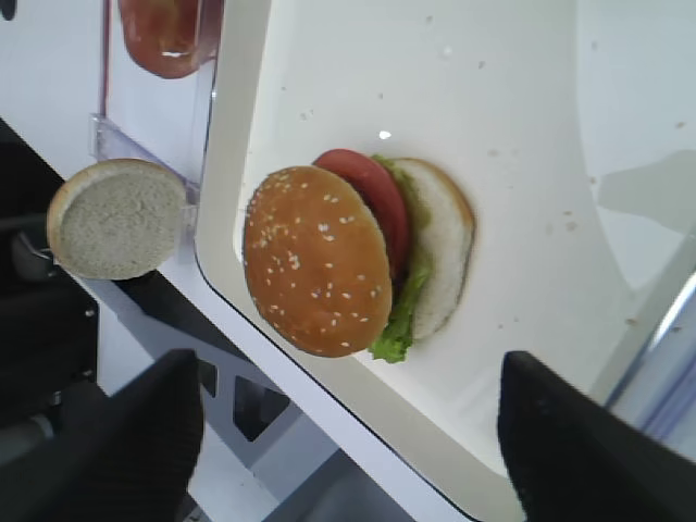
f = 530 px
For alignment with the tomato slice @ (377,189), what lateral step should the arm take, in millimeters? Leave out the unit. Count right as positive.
12
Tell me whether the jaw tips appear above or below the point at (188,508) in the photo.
above
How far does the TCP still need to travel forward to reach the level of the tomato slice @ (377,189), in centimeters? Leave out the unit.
11.9
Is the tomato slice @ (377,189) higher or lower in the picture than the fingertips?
higher
